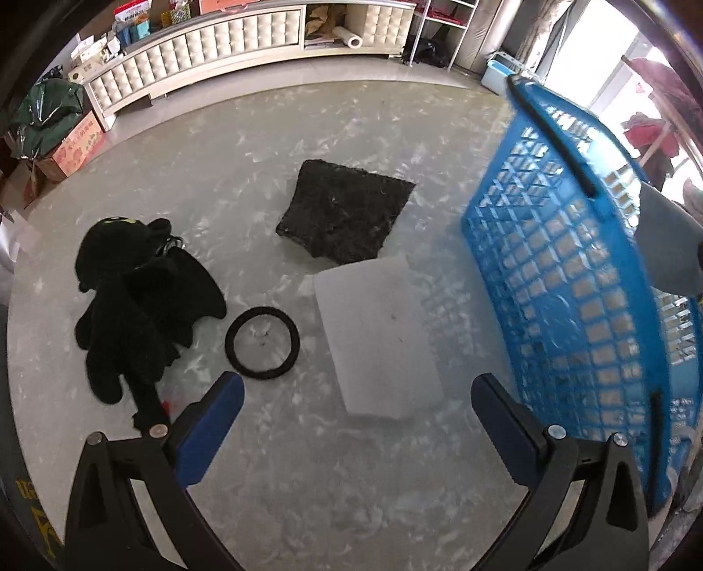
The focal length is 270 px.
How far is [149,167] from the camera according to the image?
0.194 meters

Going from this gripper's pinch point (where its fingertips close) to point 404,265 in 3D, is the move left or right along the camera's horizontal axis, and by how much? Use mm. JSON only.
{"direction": "right", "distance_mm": 30}

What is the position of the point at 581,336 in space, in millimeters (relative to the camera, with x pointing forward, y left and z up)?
(95, -110, -20)

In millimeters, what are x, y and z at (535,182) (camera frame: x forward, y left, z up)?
(103, -89, 56)

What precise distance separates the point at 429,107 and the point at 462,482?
0.390 meters

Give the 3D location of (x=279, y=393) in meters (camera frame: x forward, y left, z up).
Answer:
(0.153, 0.046, -0.061)

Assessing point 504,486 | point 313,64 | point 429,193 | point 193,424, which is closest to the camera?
point 193,424

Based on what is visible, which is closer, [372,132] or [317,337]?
[317,337]

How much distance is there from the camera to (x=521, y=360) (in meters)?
0.156

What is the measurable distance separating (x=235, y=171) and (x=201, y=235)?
68 millimetres

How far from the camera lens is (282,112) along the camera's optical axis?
23.4 cm

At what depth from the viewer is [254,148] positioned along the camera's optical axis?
212 millimetres

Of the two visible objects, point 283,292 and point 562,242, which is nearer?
point 562,242

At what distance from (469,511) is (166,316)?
24.7 cm

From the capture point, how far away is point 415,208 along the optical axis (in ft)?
0.688

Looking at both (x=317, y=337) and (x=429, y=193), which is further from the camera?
(x=429, y=193)

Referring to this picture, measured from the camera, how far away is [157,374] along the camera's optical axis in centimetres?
12.6

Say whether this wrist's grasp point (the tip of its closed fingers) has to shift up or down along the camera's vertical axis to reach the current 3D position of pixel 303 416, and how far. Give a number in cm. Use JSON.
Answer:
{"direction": "down", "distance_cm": 4.0}

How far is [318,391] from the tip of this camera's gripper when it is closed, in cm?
4.2

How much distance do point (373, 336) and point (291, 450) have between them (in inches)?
3.48

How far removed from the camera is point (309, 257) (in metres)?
0.184

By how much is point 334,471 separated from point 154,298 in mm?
153

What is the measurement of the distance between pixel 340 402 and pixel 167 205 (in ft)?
0.694

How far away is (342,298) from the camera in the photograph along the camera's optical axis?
0.156 m

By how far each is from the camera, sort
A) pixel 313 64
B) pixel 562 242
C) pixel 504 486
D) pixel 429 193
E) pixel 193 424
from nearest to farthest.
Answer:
pixel 193 424 < pixel 562 242 < pixel 504 486 < pixel 429 193 < pixel 313 64

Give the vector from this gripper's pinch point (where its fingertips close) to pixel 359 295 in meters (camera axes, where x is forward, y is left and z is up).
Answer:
(0.027, -0.002, 0.034)

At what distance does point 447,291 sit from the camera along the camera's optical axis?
188mm
